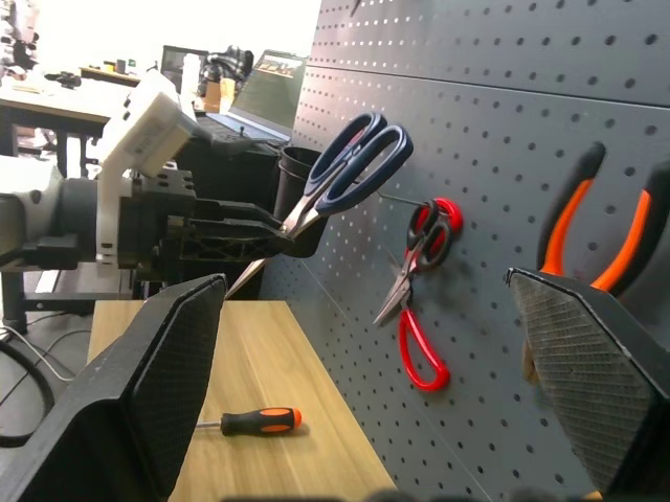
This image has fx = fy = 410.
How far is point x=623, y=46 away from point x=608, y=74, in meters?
0.016 m
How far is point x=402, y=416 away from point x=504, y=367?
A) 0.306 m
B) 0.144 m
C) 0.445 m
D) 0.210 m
B
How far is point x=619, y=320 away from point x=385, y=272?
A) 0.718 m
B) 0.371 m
B
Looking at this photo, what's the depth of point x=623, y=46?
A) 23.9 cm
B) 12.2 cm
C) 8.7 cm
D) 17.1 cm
A
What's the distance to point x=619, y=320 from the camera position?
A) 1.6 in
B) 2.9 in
B
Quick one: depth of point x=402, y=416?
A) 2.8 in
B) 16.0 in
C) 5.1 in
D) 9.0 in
B
